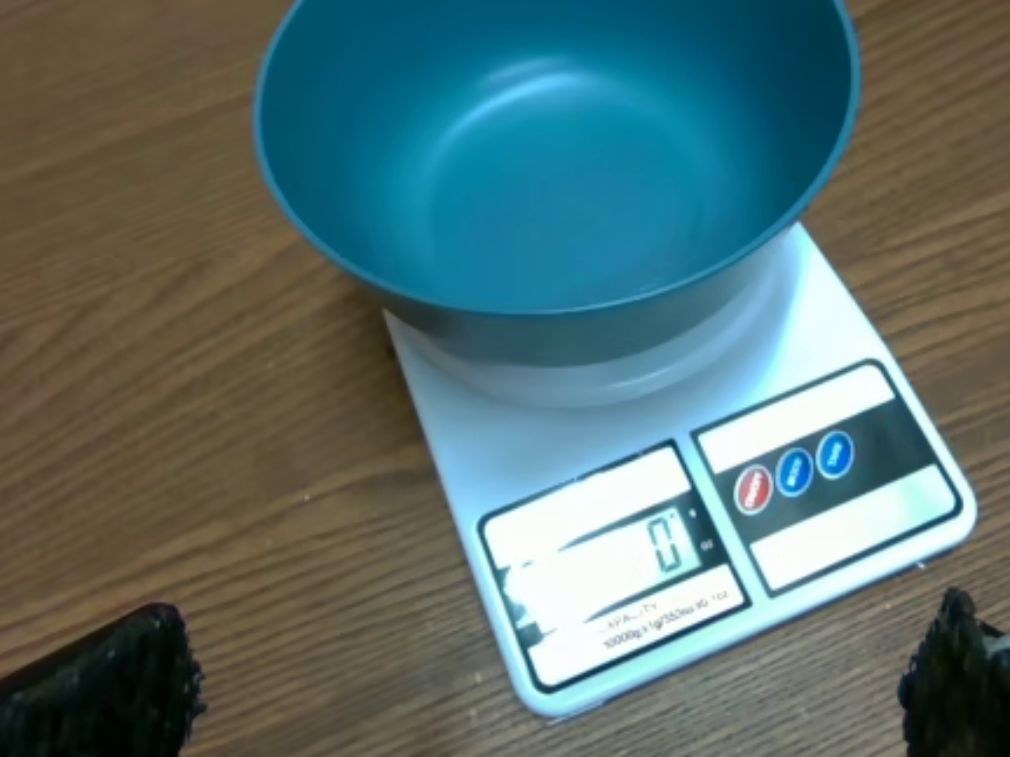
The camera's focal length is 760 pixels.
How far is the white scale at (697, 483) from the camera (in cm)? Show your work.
Real size ~ 14.9 cm
Opposite edges: (459, 524), (894, 363)
Size in pixels = sqrt((894 - 459)**2 + (524 - 363)**2) = 464 px
Distance = focal length * real size / size in pixels = 760 * 14.9 / 464 = 24.4 cm
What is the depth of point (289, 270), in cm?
31.1
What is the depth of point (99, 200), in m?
0.34
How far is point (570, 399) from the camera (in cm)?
24.0
